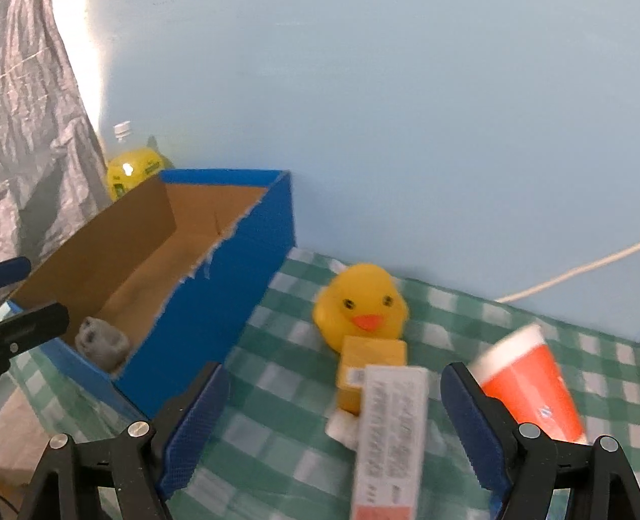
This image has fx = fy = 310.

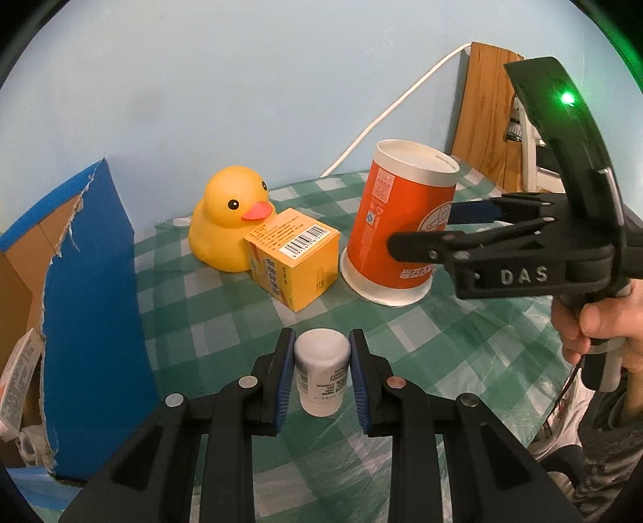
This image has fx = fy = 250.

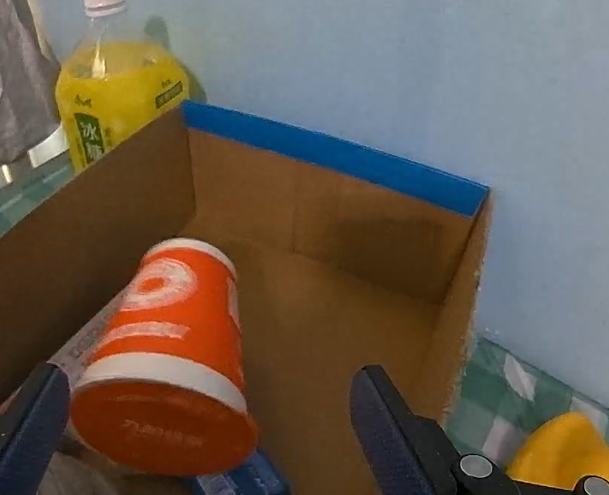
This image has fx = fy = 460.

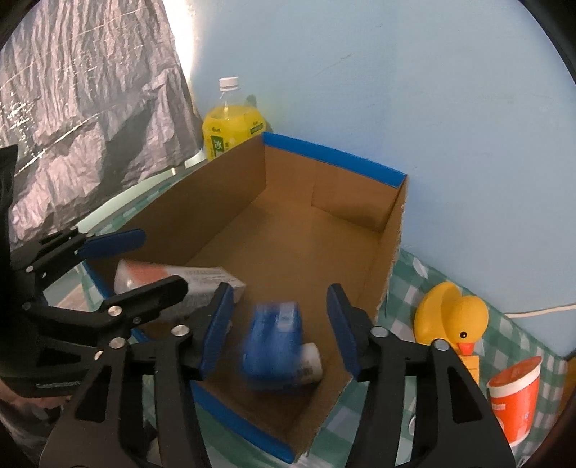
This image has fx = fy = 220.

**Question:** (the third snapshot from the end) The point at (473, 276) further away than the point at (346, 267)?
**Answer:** Nope

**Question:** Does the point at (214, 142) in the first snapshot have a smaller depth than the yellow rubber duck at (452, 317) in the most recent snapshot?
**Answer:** Nope

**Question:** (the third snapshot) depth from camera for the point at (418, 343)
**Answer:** 31.1 centimeters

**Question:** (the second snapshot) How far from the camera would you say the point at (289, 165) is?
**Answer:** 31.4 centimeters

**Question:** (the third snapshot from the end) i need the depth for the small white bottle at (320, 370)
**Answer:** 9.8 centimeters

